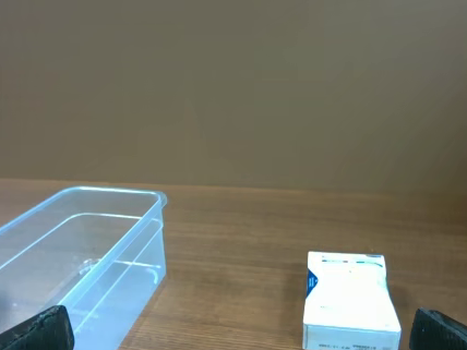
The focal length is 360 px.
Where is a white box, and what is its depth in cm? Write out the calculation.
Position in the image: (349, 316)
Edges: (305, 302), (392, 307)
Apparent size = sqrt((392 - 305)^2 + (307 - 302)^2) = 87 px
Real size ≈ 7.5 cm
Distance from the camera = focal length * real size / apparent size = 360 * 7.5 / 87 = 31.0 cm
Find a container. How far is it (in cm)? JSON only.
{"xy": [73, 256], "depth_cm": 40.8}
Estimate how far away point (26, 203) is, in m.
0.603
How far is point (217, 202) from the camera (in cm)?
58.8
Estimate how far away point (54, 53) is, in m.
0.578
